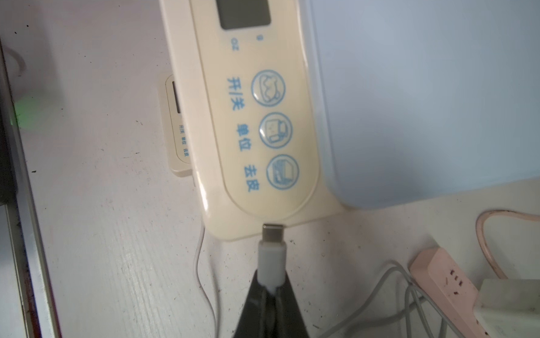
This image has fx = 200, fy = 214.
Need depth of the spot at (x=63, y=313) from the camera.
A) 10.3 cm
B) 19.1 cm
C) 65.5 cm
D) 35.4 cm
B)
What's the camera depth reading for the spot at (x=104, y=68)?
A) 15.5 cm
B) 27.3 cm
B)
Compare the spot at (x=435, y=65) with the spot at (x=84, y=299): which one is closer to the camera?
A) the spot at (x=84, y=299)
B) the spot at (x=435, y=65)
B)
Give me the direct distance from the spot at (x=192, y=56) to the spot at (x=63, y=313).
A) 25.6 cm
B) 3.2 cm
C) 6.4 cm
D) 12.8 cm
A)
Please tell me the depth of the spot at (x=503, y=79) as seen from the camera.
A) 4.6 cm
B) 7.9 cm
B)
